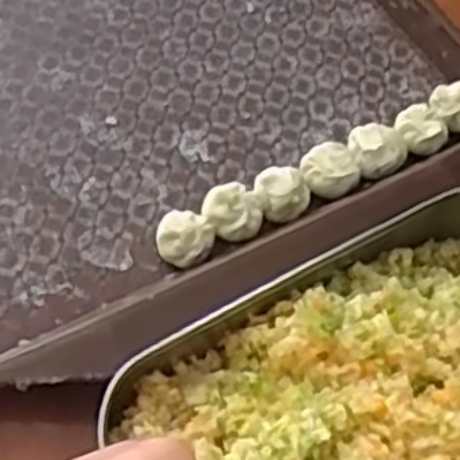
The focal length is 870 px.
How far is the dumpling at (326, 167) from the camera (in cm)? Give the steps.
Edges: (317, 145), (343, 196)
Physical size ~ 2.5 cm
Size in pixels = sqrt((343 - 317)**2 + (196 - 145)**2) = 57 px
Depth = focal length * physical size / size in pixels = 870 * 2.5 / 57 = 38.2 cm
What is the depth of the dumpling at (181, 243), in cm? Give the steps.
Edges: (155, 239), (215, 239)
Physical size ~ 2.5 cm
Size in pixels = 215 - 155 = 60 px
Depth = focal length * physical size / size in pixels = 870 * 2.5 / 60 = 36.2 cm
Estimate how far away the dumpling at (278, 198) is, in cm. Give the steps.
Edges: (282, 166), (282, 224)
Physical size ~ 2.5 cm
Size in pixels = 224 - 166 = 58 px
Depth = focal length * physical size / size in pixels = 870 * 2.5 / 58 = 37.5 cm
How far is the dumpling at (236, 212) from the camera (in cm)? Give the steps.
Edges: (201, 213), (262, 213)
Physical size ~ 2.6 cm
Size in pixels = 262 - 201 = 61 px
Depth = focal length * physical size / size in pixels = 870 * 2.6 / 61 = 37.1 cm
